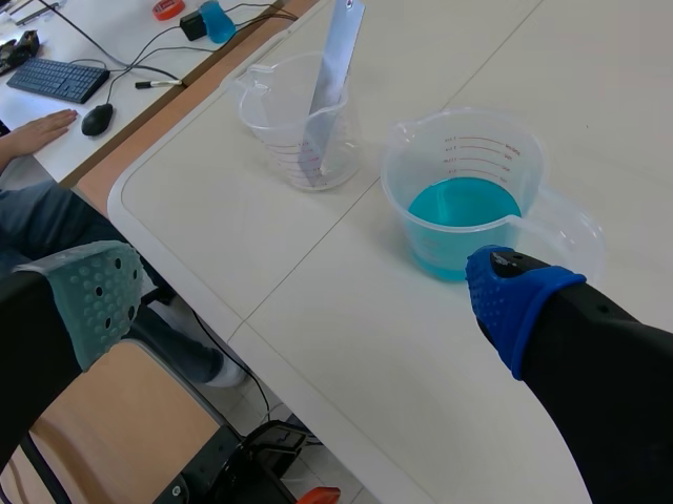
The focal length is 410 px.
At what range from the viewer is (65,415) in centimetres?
57.8

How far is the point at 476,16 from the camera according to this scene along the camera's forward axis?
0.457 m

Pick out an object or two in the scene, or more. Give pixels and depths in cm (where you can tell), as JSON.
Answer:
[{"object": "plate", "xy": [331, 74], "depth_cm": 31.6}, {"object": "keyboard", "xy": [52, 79], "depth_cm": 112.7}, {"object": "mouse", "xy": [98, 118], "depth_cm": 93.5}, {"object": "blue beaker", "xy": [463, 201]}]

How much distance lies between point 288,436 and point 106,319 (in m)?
0.478

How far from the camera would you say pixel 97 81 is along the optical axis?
104.8 centimetres

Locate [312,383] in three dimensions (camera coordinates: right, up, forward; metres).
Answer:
(-0.021, -0.095, 0.290)

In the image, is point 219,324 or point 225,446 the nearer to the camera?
point 219,324

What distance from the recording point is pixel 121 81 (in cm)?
103.3

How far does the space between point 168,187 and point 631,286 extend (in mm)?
423

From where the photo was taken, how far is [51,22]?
4.476 feet

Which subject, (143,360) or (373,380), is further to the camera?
(143,360)

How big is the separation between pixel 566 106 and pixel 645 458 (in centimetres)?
37.0

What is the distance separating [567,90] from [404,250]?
0.216m

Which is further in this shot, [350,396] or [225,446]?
[225,446]

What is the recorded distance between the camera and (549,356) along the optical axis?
85mm

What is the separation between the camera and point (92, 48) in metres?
1.179

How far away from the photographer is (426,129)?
27.2cm

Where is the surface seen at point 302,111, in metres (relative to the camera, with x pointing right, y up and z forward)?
(-0.036, 0.125, 0.372)
